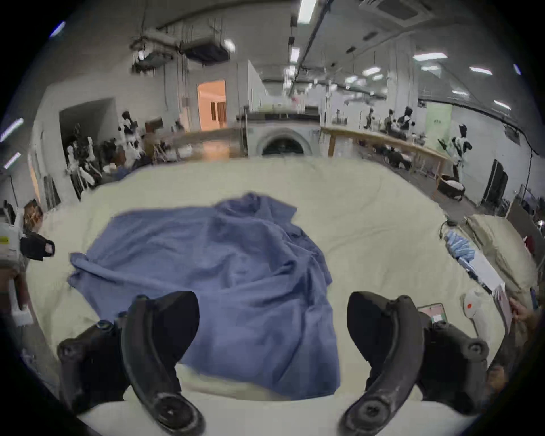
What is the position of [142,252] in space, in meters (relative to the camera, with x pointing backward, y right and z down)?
(-0.265, -0.275, 0.072)

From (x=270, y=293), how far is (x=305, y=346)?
8.6 cm

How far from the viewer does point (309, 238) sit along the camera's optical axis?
1.022ft

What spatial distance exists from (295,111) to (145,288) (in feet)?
4.359

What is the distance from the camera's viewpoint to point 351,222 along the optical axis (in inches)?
14.31

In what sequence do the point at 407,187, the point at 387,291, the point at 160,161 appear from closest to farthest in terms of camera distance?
the point at 387,291 → the point at 407,187 → the point at 160,161

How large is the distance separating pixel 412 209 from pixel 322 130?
975mm

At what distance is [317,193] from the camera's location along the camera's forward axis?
481 millimetres

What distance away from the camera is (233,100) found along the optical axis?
4.743m

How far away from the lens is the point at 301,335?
0.159 meters

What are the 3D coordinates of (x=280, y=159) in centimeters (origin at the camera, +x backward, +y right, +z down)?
(-82.0, 4.3, -31.2)

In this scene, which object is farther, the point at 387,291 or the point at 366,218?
the point at 366,218

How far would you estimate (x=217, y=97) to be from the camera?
15.587 ft

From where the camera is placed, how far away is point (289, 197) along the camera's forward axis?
46.3 cm

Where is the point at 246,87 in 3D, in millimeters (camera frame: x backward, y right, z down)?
(-4491, -918, -4678)

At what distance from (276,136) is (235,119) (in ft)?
17.081

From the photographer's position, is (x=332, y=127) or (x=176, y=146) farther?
(x=176, y=146)

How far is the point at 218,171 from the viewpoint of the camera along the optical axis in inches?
27.18

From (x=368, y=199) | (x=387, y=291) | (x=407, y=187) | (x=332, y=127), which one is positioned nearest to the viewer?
(x=387, y=291)

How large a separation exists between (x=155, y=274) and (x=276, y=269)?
0.720 ft

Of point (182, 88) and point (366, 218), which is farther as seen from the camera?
point (182, 88)

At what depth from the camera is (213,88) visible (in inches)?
178.22

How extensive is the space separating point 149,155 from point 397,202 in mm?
4344
